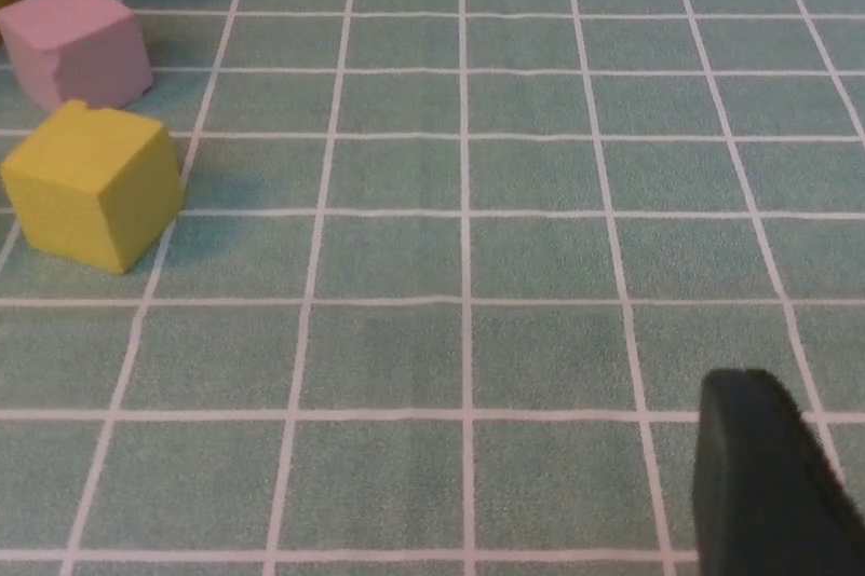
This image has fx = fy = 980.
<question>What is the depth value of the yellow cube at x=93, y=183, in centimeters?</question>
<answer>The yellow cube at x=93, y=183 is at a depth of 28.7 cm.</answer>
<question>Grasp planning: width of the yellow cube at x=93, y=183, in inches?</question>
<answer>Width-wise, the yellow cube at x=93, y=183 comes in at 2.1 in.</answer>
